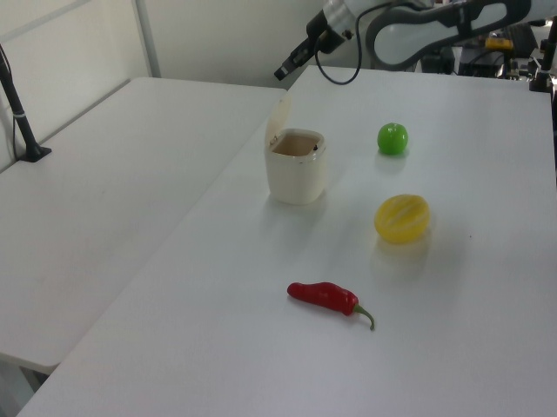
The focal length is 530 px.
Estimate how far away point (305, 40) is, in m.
1.08
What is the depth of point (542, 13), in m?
0.84
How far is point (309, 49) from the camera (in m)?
1.04
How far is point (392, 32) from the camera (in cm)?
87.3
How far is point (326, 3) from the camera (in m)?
1.00
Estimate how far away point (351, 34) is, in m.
1.00
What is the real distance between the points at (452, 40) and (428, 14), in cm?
5.7
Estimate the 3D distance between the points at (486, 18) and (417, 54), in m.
0.12
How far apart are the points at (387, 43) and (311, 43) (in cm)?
19.9
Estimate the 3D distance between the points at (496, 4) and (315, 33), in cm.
33.5
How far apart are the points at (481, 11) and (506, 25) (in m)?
0.04
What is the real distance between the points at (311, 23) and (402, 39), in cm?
22.7
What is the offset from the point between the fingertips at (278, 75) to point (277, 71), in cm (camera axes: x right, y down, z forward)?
-0.4, -0.5, -1.1
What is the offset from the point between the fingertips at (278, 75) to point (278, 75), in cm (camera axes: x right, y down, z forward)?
0.0, 0.4, -1.6
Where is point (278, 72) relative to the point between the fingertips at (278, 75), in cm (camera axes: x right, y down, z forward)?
-0.2, -0.1, -1.9
